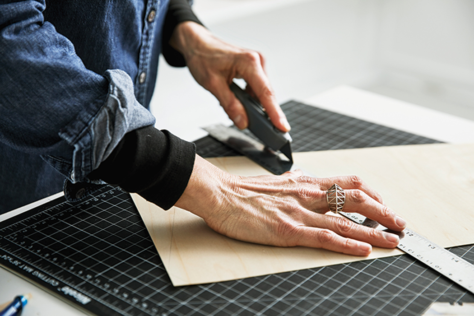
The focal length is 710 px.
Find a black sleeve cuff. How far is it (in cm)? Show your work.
Location: (150, 165)
Opposite edges: (91, 172), (193, 165)
Size in pixels = √((193 − 91)² + (172 − 165)²) = 102 px
True size ≈ 8.8 cm
Distance from the camera = focal length × true size ÷ size in pixels = 710 × 8.8 ÷ 102 = 61.3 cm
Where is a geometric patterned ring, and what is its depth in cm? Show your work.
Location: (335, 198)
Opposite edges: (334, 183), (336, 213)
Size in pixels = √((336 − 334)² + (213 − 183)²) = 30 px
True size ≈ 2.8 cm
Distance from the camera = focal length × true size ÷ size in pixels = 710 × 2.8 ÷ 30 = 66.3 cm
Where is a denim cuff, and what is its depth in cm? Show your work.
Location: (100, 129)
Opposite edges: (63, 174), (132, 84)
Size in pixels = √((132 − 63)² + (174 − 84)²) = 113 px
True size ≈ 9.4 cm
Distance from the camera = focal length × true size ÷ size in pixels = 710 × 9.4 ÷ 113 = 59.1 cm
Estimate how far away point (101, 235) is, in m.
0.645
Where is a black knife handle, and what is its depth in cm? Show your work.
Location: (261, 121)
Opposite edges: (231, 83), (281, 147)
Size in pixels = √((281 − 231)² + (147 − 83)²) = 81 px
True size ≈ 9.3 cm
Distance from the camera = focal length × true size ÷ size in pixels = 710 × 9.3 ÷ 81 = 81.5 cm
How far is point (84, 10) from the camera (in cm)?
68.9
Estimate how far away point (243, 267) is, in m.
0.602
